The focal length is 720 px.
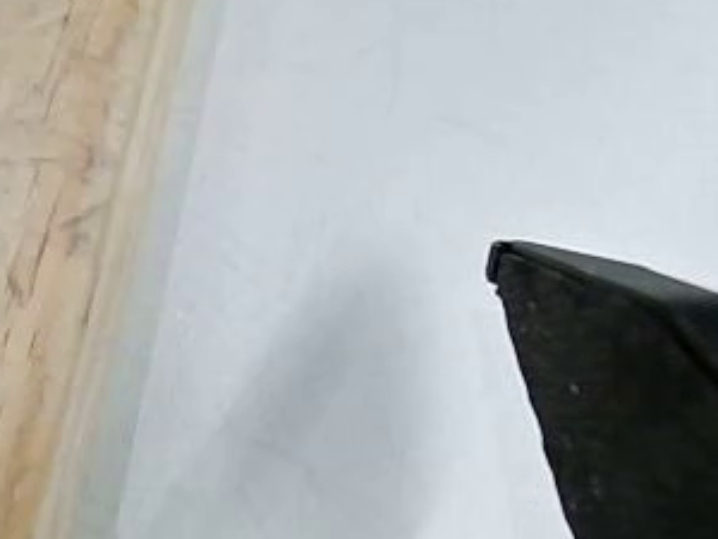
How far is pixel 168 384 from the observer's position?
0.364ft

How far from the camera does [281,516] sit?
112mm

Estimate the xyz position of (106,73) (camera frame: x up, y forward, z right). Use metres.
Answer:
(0.025, 0.086, -0.031)

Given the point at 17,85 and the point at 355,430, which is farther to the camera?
the point at 355,430

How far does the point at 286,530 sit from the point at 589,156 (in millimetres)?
81

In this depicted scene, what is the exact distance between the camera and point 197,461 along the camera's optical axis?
110 mm

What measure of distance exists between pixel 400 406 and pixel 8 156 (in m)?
0.07

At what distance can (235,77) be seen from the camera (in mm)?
122

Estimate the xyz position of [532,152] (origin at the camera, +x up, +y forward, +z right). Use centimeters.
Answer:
(2.1, 13.4, 2.9)

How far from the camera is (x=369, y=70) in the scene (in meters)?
0.13

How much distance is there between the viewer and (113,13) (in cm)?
8.8

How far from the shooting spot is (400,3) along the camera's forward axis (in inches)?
5.24

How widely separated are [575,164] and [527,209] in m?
0.01

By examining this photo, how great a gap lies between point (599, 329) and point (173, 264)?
0.204 feet

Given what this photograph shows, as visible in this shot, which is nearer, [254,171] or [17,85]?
[17,85]

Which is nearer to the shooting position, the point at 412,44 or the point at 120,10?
the point at 120,10

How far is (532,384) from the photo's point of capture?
0.320ft

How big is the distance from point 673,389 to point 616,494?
15mm

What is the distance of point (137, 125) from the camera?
87 millimetres

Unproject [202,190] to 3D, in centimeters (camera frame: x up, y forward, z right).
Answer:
(1.3, 11.7, -2.6)

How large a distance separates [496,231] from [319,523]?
0.182 ft
